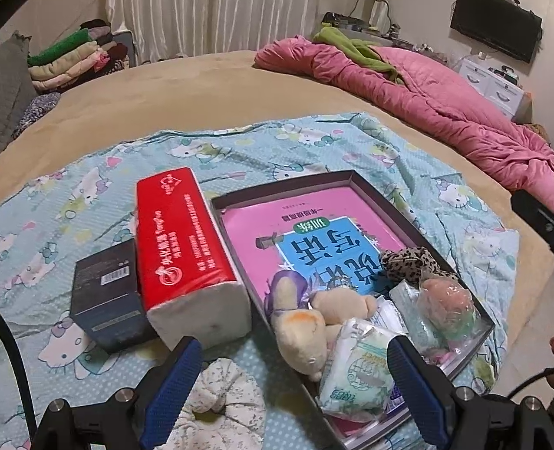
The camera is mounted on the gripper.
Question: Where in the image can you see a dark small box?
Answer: 108,297

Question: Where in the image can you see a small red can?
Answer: I can't see the small red can here.

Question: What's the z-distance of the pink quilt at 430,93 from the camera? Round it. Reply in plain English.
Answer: Looks like 0.74 m.

